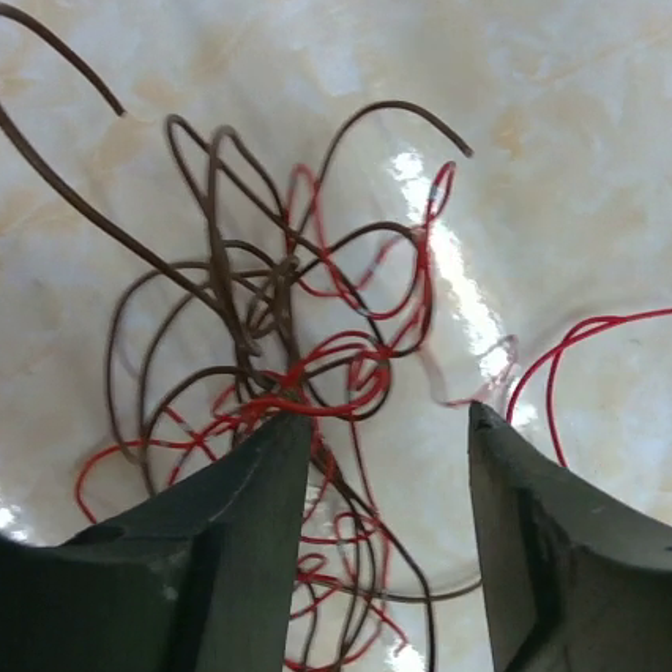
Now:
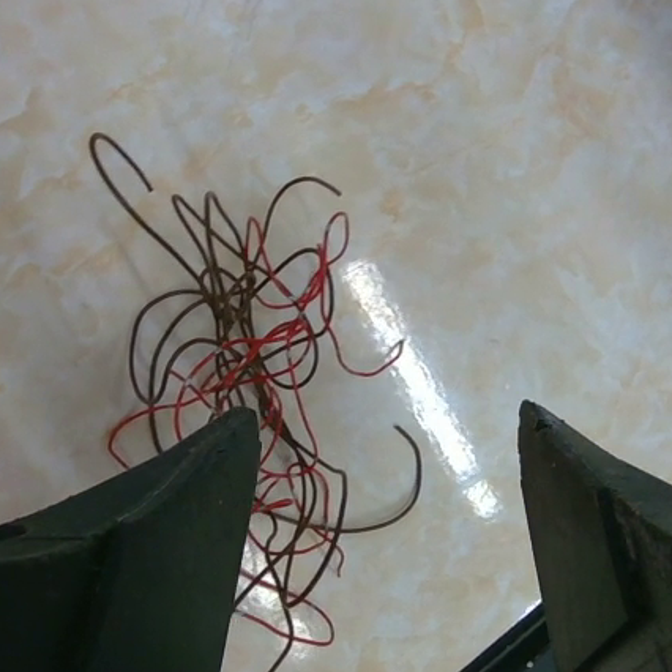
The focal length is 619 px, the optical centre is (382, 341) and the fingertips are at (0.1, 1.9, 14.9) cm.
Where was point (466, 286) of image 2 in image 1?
[604, 259]
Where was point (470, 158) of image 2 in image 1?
[632, 60]
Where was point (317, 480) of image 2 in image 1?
[375, 539]
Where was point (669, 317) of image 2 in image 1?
out of view
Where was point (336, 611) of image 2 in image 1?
out of view
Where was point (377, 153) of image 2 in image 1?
[494, 49]
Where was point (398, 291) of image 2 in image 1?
[507, 265]
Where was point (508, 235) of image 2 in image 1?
out of view
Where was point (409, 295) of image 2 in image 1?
[522, 272]
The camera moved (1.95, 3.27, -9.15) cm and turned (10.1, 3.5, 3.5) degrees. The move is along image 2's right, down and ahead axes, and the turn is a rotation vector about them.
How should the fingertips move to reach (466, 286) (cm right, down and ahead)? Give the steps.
Match in image 1: (604, 259)
Lens distortion: small
Corrected for the turn = (604, 259) rotated by (-10.1, -3.5, -3.5) degrees = (558, 357)
Parallax in x = 558 − 466 = 92 px
Pixels from centre = 558 − 382 = 176 px
Depth = (focal length × move right − pixels from centre × move ahead) / parallax = (619 × 1.95 − 176 × (-9.15)) / 92 = (1207.05 − (-1610.4)) / 92 = 2817.45 / 92 = 30.6 cm
Right of the camera = (x − centre x) × depth / focal length = (466 − 382) × 30.6 / 619 = 4.2 cm
Down from the camera = (y − centre y) × depth / focal length = (286 − 341) × 30.6 / 619 = -2.7 cm
From the fingertips = (right, down, depth) − fingertips = (4.2, -2.7, 30.6) − (0.1, 1.9, 14.9) = (4.1, -4.6, 15.7) cm
Would the fingertips close on that exact spot? no
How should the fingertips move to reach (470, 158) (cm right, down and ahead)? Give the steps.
Match in image 1: (632, 60)
Lens distortion: small
Corrected for the turn = (632, 60) rotated by (-10.1, -3.5, -3.5) degrees = (562, 175)
Parallax in x = 562 − 470 = 92 px
Pixels from centre = 562 − 382 = 180 px
Depth = (focal length × move right − pixels from centre × move ahead) / parallax = (619 × 1.95 − 180 × (-9.15)) / 92 = (1207.05 − (-1647)) / 92 = 2854.05 / 92 = 31.0 cm
Right of the camera = (x − centre x) × depth / focal length = (470 − 382) × 31.0 / 619 = 4.4 cm
Down from the camera = (y − centre y) × depth / focal length = (158 − 341) × 31.0 / 619 = -9.2 cm
From the fingertips = (right, down, depth) − fingertips = (4.4, -9.2, 31.0) − (0.1, 1.9, 14.9) = (4.3, -11.1, 16.1) cm
Would the fingertips close on that exact spot? no
